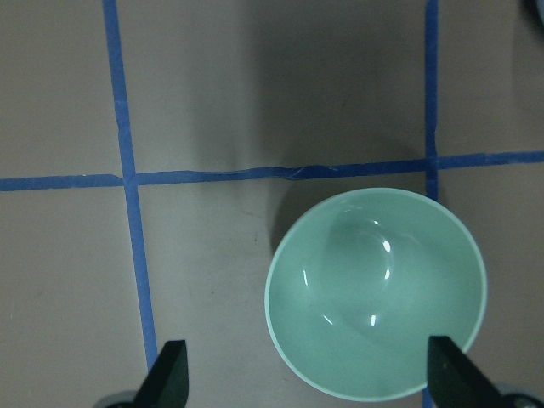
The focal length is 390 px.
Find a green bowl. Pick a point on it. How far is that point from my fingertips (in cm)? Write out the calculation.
Where the fingertips would meet: pixel (304, 346), depth ≈ 16.0 cm
Green bowl: pixel (378, 271), depth ≈ 32.6 cm
Forward = object depth − fingertip depth = 32.6 − 16.0 = 16.6 cm
Right of the fingertips ≈ 7.4 cm
Down from the fingertips ≈ -0.3 cm
Distance = √(forward² + right² + down²) = √(16.6² + 7.4² + (-0.3)²) = 18.2 cm
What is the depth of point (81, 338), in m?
0.333
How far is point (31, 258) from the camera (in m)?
0.317
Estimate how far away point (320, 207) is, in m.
0.253
